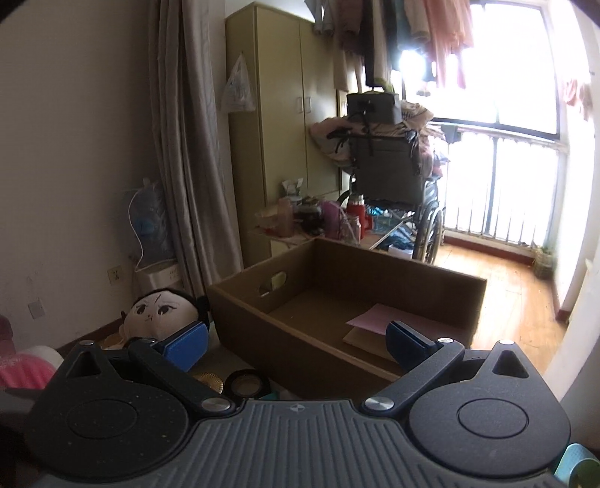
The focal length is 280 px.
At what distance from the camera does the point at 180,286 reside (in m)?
1.355

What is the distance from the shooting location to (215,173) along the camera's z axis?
1172mm

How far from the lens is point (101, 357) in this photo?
2.62 inches

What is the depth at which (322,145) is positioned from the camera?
1515 millimetres

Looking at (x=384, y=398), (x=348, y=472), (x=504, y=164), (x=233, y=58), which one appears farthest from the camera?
(x=504, y=164)

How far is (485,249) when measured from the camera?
187.6 centimetres

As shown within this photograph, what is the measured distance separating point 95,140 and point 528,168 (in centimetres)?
265.4

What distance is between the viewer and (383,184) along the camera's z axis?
1.485 metres

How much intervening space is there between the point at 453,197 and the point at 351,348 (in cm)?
197.7

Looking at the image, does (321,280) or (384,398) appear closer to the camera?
(384,398)

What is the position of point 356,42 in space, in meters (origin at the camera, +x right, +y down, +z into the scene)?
(0.311, -1.209, 1.221)

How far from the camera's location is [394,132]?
47.25 inches

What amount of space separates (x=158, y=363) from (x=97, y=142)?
143.6 centimetres

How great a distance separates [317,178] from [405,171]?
543 mm

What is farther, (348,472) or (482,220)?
(482,220)

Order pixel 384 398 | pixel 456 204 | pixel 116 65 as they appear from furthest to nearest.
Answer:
1. pixel 456 204
2. pixel 116 65
3. pixel 384 398

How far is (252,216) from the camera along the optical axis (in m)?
1.538

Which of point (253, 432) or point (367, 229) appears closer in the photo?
point (253, 432)

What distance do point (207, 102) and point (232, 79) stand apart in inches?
11.06

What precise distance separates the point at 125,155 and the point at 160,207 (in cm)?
35.1

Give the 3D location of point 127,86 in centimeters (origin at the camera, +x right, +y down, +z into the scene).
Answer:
(-85.6, -84.5, 100.1)

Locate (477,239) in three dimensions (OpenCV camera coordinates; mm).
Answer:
(1388, -144, 1903)

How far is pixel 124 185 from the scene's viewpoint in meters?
1.170
